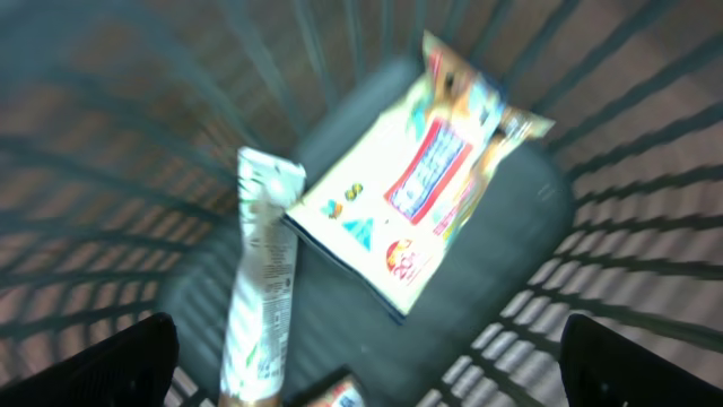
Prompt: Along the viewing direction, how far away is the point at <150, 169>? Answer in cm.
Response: 21.4 centimeters.

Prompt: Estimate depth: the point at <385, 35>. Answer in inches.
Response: 12.1 inches.

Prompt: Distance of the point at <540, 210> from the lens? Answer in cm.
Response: 33.3 centimeters.

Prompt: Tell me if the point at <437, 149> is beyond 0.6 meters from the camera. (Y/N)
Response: N.

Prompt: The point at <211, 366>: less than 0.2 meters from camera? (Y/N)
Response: N.

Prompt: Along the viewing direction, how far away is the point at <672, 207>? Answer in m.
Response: 0.228 meters.

